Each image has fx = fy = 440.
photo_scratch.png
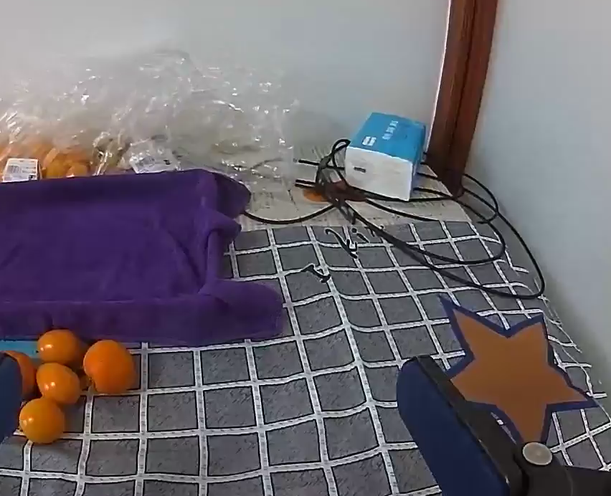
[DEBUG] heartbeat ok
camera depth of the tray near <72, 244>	41 centimeters.
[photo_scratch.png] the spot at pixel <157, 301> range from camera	33 centimeters.
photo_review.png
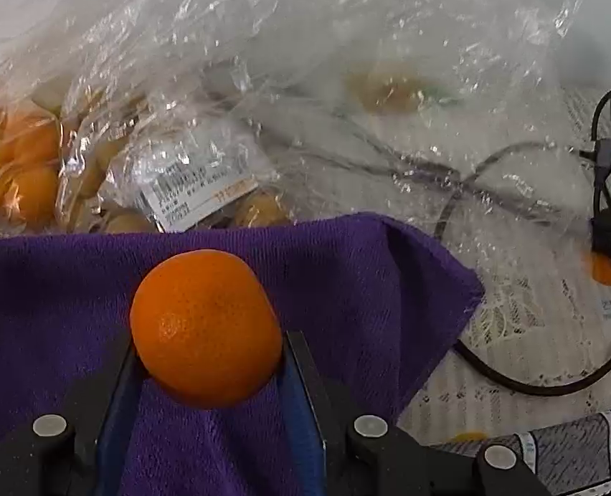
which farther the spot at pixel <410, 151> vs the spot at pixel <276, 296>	The spot at pixel <410, 151>.
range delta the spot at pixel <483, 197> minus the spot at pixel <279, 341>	9 centimeters.
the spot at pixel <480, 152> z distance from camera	21 centimeters.
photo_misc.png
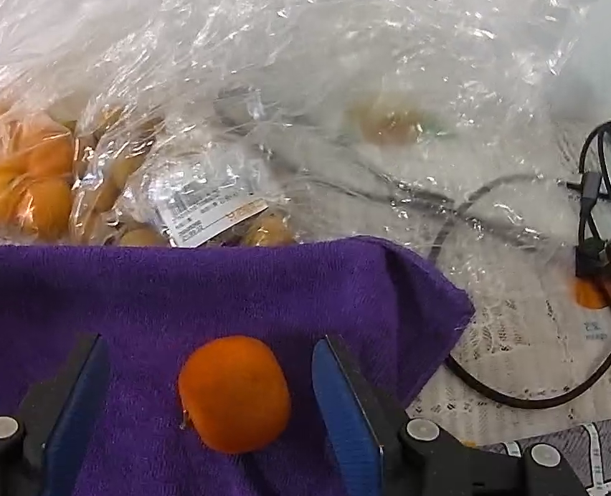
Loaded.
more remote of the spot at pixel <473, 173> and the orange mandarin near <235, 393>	The spot at pixel <473, 173>.
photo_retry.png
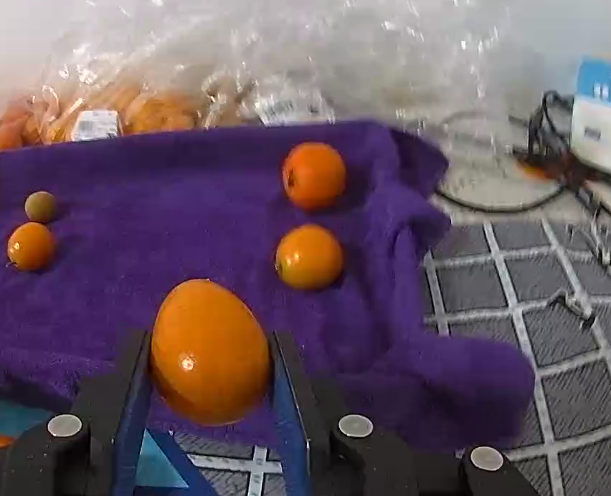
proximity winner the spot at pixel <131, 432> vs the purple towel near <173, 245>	The spot at pixel <131, 432>.
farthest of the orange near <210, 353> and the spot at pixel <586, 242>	The spot at pixel <586, 242>.
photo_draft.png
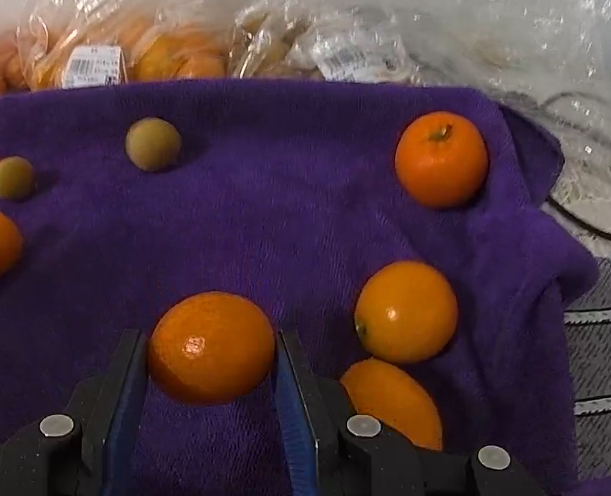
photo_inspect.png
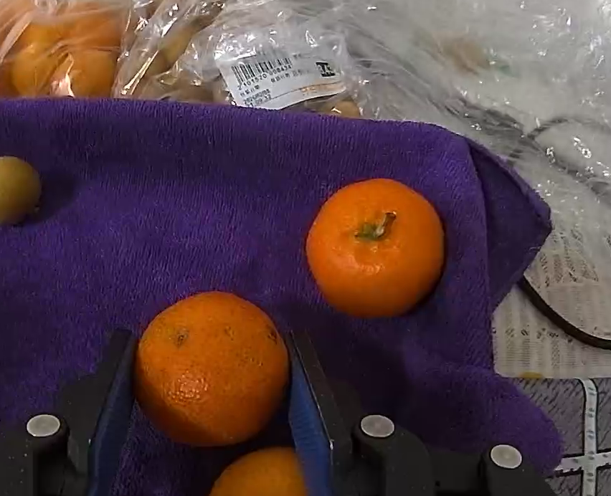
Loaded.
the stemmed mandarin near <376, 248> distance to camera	12 centimeters.
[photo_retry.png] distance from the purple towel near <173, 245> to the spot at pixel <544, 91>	43 centimeters.
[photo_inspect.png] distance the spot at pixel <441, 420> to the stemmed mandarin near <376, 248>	5 centimeters.
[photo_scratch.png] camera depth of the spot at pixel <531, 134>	53 centimeters.
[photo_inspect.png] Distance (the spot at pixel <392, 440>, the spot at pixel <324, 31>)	15 centimeters.
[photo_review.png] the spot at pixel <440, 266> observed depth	16 centimeters.
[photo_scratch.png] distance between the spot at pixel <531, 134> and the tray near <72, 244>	58 centimeters.
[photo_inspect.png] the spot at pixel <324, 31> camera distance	17 centimeters.
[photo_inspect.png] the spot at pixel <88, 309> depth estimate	13 centimeters.
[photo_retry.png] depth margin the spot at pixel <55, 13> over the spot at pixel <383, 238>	16 centimeters.
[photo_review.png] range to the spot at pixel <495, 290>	18 centimeters.
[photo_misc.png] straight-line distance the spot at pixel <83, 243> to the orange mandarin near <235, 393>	12 centimeters.
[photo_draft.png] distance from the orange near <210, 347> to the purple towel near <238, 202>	11 centimeters.
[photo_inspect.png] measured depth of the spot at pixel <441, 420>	10 centimeters.
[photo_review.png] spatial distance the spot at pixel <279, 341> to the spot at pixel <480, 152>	16 centimeters.
